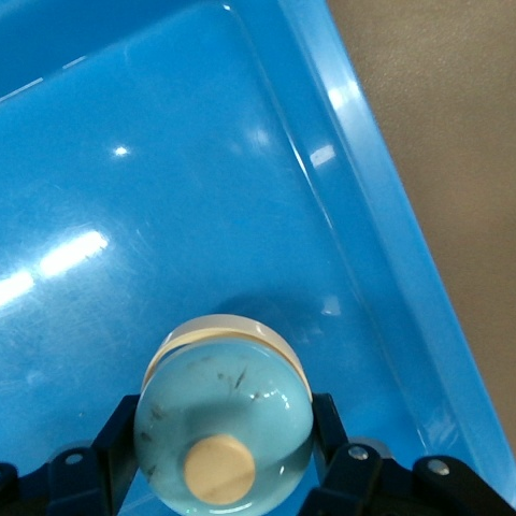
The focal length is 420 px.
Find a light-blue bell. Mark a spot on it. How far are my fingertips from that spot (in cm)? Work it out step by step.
Where the fingertips would meet: at (226, 411), depth: about 16.4 cm
Light-blue bell: at (225, 425), depth: about 11.6 cm
Forward = object depth - fingertip depth = 11.6 - 16.4 = -4.8 cm
Right of the fingertips: about 0.3 cm
Down from the fingertips: about -1.3 cm
Total distance = sqrt(forward^2 + right^2 + down^2) = sqrt((-4.8)^2 + 0.3^2 + (-1.3)^2) = 5.0 cm
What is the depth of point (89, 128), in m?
0.166
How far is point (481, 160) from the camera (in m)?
0.167
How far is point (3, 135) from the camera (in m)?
0.166
